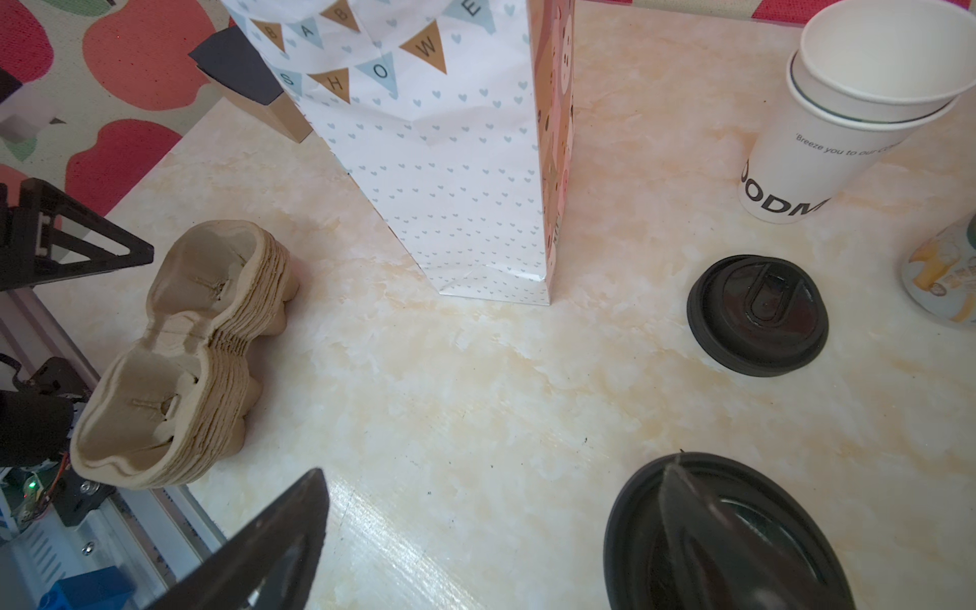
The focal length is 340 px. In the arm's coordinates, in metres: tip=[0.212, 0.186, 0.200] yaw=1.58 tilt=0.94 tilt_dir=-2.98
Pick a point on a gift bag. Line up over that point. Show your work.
Gift bag: at (432, 87)
Spot straight below the gripper: (540, 474)
Gap right in the picture ≈ -0.019 m
Gap up in the picture ≈ 0.130 m
Picture right, in the arm's axes = (cos(yaw), sin(yaw)) = (cos(1.58), sin(1.58)) = (-0.009, 1.000)
Picture up, in the arm's axes = (-sin(yaw), cos(yaw)) = (-1.000, -0.009)
Move = gap right × picture right + gap up × picture up = -0.019 × (-0.009, 1.000) + 0.130 × (-1.000, -0.009) = (-0.130, -0.020) m
New position = tip + move = (0.212, 0.186) + (-0.130, -0.020) = (0.082, 0.166) m
Distance to move = √((-0.130)² + (-0.020)²) = 0.132 m
Lined up before moving (within 0.02 m)? 0.132 ≥ 0.02, so no
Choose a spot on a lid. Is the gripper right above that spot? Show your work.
Lid: at (757, 312)
Spot straight below the gripper: (540, 474)
Gap right in the picture ≈ 0.167 m
Gap up in the picture ≈ 0.098 m
Picture right, in the arm's axes = (cos(yaw), sin(yaw)) = (cos(1.58), sin(1.58)) = (-0.009, 1.000)
Picture up, in the arm's axes = (-sin(yaw), cos(yaw)) = (-1.000, -0.009)
Move = gap right × picture right + gap up × picture up = 0.167 × (-0.009, 1.000) + 0.098 × (-1.000, -0.009) = (-0.100, 0.166) m
New position = tip + move = (0.212, 0.186) + (-0.100, 0.166) = (0.112, 0.352) m
Distance to move = √((-0.100)² + 0.166²) = 0.194 m
Lined up (within 0.02 m)? 0.194 ≥ 0.02, so no
